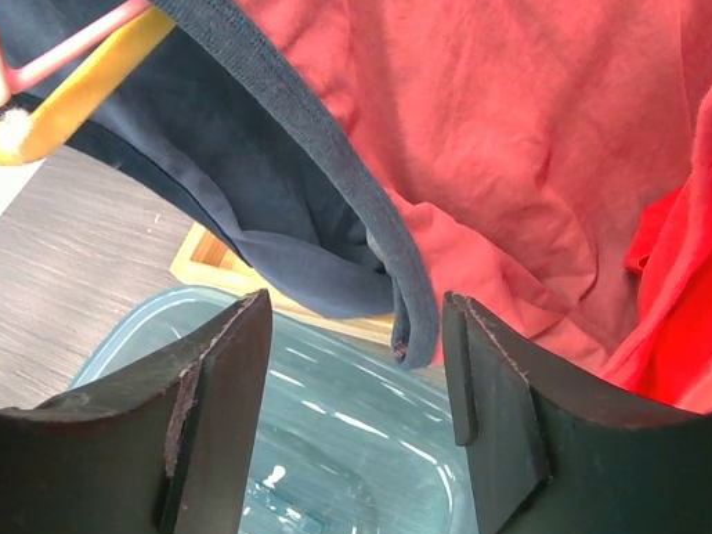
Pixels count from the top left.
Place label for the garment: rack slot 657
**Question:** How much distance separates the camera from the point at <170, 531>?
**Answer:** 8.0 centimeters

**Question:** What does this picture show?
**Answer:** It shows a gripper close to hanging dark blue and red fabric, above a translucent teal plastic container.

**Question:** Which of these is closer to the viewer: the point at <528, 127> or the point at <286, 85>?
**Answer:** The point at <286, 85>

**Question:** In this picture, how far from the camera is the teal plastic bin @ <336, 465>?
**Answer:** 45.3 centimeters

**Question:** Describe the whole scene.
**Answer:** Two dark gripper fingers reach in from the bottom of the view, with a dark blue garment and red fabric hanging in front of them. A clear, teal-tinted plastic container sits below, next to something made of light wood on a grey wood-look surface. Part of a yellow object and a pink object, possibly hangers, can be seen at the upper left.

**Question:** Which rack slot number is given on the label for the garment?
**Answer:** The label gives rack slot 657.

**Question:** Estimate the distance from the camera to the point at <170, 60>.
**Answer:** 25.4 centimeters

